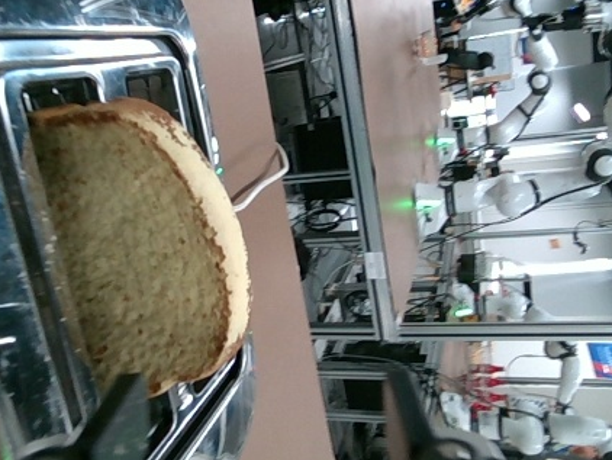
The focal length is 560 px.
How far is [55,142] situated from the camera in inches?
6.82

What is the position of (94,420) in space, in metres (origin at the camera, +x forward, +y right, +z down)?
(0.131, -0.048, 0.043)

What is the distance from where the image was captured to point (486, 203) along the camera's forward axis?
6.979 feet

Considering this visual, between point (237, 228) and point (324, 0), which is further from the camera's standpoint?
point (324, 0)

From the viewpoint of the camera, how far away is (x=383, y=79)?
67.73 inches

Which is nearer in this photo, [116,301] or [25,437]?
[25,437]

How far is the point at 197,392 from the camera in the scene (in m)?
0.248

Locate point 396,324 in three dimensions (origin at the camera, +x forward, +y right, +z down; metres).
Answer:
(1.694, 0.269, 0.277)

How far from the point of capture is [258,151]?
76.1 cm

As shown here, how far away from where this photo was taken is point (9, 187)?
154mm

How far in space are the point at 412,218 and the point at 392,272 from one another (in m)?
0.443

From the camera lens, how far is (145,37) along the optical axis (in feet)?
0.713

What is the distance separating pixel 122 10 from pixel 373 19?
1.550 m

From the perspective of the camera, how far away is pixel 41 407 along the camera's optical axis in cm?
16.3

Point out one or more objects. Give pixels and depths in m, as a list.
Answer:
- bread (134,244): 0.182 m

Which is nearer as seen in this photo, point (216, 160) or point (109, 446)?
point (109, 446)

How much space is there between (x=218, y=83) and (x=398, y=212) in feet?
3.985

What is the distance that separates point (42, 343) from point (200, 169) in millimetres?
69
